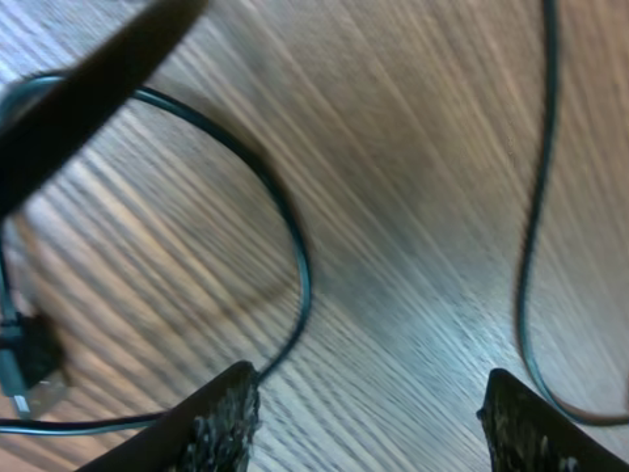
**Question:** The gripper tips — how far from the plug at column 25, row 353? Round it.
**Answer:** 10 cm, roughly.

